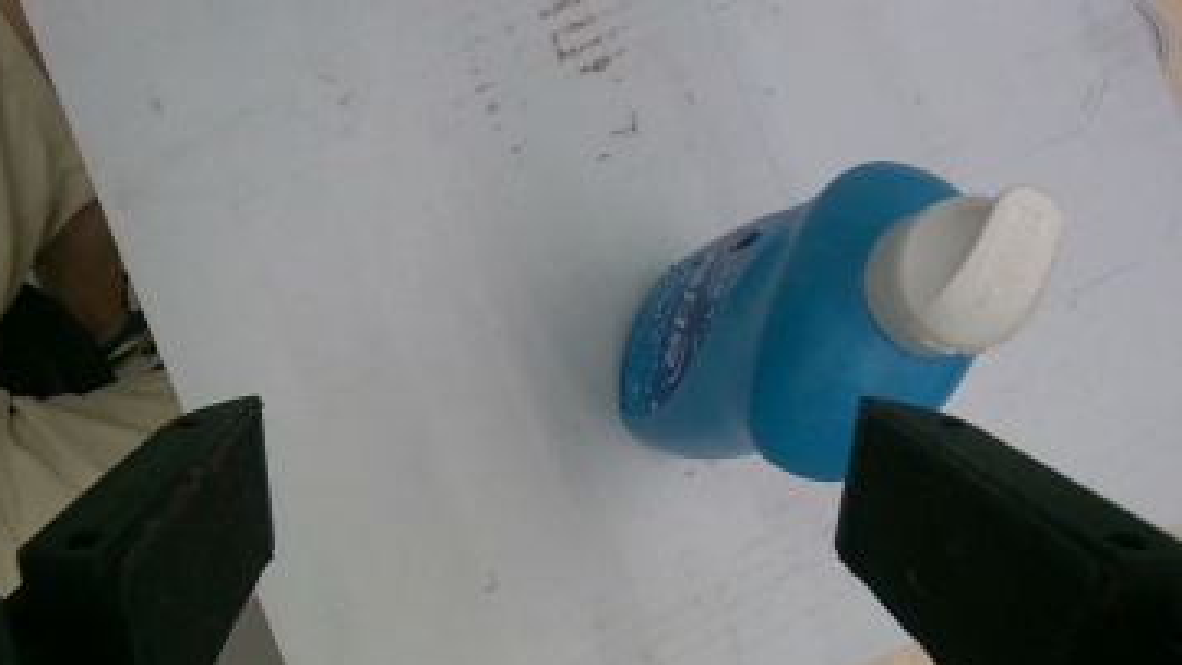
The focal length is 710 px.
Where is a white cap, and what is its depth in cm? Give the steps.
Pixel: (964, 257)
Opposite edges: (955, 197), (979, 349)
Apparent size = sqrt((979 - 955)^2 + (349 - 197)^2) = 154 px
Real size: about 3.2 cm
Depth = focal length * real size / apparent size = 710 * 3.2 / 154 = 14.8 cm
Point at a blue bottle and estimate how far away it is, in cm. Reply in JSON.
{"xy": [843, 303], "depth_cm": 16.7}
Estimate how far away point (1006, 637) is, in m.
0.07
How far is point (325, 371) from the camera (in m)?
0.33
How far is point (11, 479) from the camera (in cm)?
46.3
